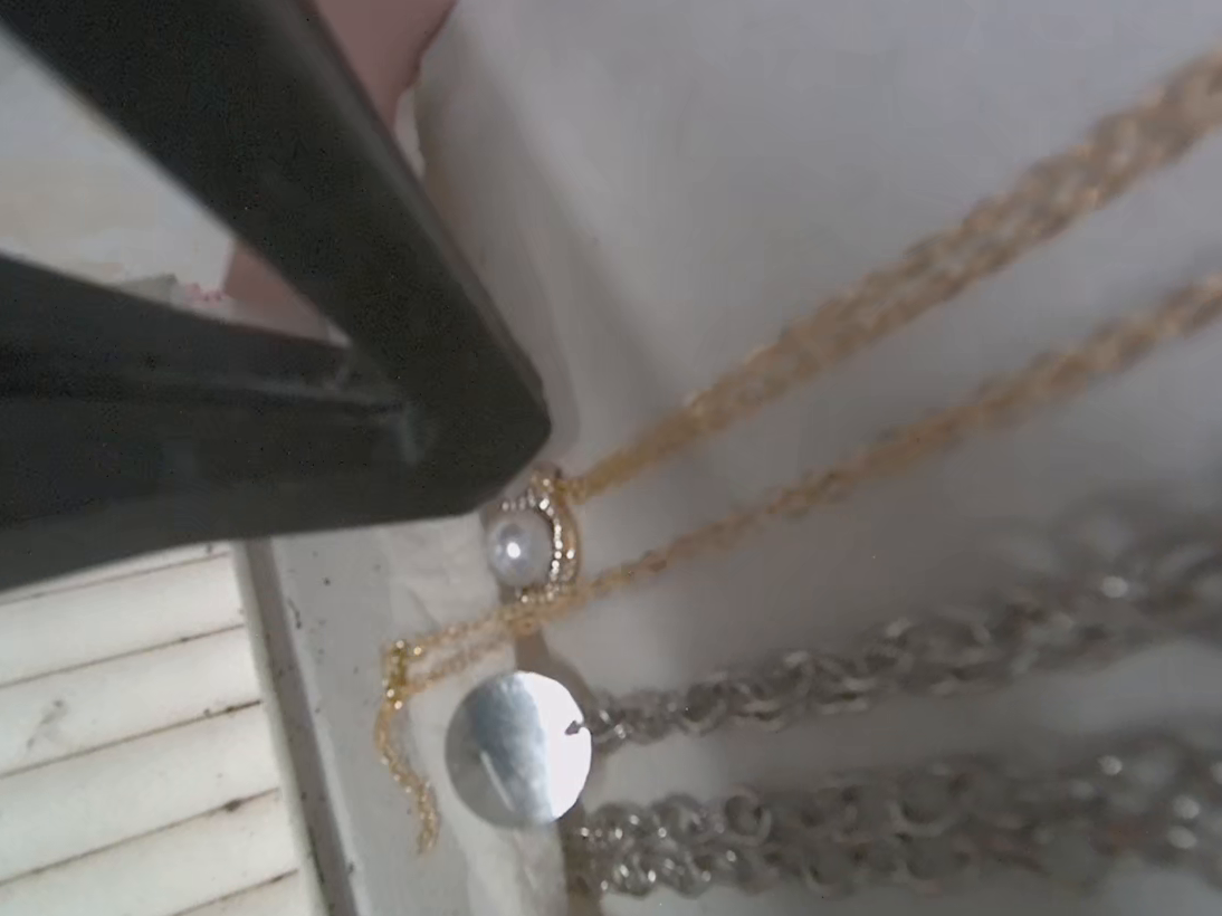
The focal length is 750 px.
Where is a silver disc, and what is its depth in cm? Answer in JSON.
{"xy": [517, 752], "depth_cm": 9.4}
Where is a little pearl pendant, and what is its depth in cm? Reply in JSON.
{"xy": [534, 542], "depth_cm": 9.7}
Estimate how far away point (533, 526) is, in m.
0.097
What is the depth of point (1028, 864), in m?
0.063
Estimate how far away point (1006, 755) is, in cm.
6.4
